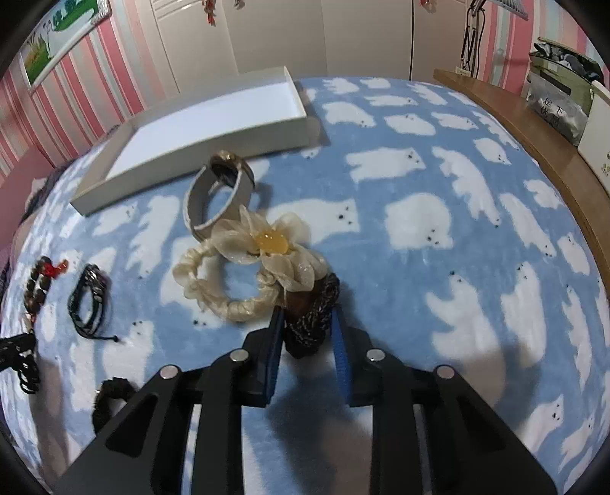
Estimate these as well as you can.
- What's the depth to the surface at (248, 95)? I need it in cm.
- Around 32.2 centimeters.
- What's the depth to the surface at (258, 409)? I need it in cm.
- Around 10.4 centimeters.
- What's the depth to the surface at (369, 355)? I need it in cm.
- Around 7.4 centimeters.
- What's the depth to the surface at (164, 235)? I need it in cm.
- Around 17.6 centimeters.
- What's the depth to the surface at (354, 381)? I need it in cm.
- Around 6.6 centimeters.
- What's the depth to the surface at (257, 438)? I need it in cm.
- Around 9.4 centimeters.
